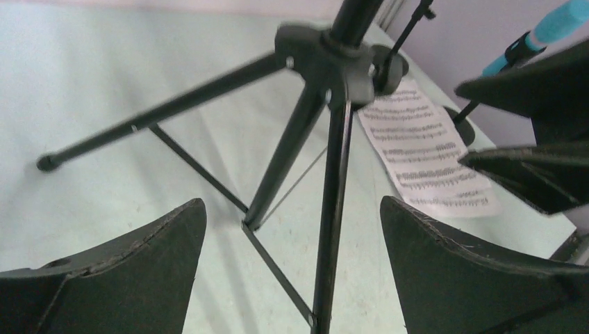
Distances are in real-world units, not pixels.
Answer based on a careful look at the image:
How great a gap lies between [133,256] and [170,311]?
35 millimetres

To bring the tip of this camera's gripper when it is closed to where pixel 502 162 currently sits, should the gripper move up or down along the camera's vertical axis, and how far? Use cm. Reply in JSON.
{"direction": "up", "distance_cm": 2.2}

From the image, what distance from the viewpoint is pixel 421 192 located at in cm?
49.6

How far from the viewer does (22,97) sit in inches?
13.94

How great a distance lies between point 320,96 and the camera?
17.4 cm

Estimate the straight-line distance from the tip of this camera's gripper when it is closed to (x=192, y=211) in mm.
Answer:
48

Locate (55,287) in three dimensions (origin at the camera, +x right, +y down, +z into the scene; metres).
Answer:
(-0.045, 0.023, 0.056)

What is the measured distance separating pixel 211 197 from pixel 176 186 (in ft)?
0.142

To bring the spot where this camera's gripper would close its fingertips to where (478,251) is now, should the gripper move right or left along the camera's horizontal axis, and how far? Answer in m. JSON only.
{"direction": "right", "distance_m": 0.051}

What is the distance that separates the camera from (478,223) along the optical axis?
504mm

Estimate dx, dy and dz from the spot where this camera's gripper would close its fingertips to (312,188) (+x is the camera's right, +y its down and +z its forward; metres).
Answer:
(0.024, 0.011, 0.276)

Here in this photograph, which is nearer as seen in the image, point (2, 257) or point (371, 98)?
point (371, 98)

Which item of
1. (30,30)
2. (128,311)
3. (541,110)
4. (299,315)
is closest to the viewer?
(128,311)

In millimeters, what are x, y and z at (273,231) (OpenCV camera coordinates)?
(-28, 77, 365)

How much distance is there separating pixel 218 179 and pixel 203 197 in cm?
3.3

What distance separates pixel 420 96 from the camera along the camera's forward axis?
2.173 feet

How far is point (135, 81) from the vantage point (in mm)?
427

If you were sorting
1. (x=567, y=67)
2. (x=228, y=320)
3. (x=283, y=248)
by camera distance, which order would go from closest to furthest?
(x=567, y=67) < (x=228, y=320) < (x=283, y=248)

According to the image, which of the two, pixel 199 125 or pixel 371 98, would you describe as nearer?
pixel 371 98

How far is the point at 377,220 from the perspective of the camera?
1.415 ft

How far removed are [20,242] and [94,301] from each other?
0.293 meters

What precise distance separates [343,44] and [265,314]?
10.57 inches

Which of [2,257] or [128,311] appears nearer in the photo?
[128,311]

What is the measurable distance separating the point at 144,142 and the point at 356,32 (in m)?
0.315

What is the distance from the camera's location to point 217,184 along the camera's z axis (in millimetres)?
376

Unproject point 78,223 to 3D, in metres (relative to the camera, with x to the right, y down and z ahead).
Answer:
(-0.219, 0.055, 0.296)

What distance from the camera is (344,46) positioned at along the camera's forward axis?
0.160 meters
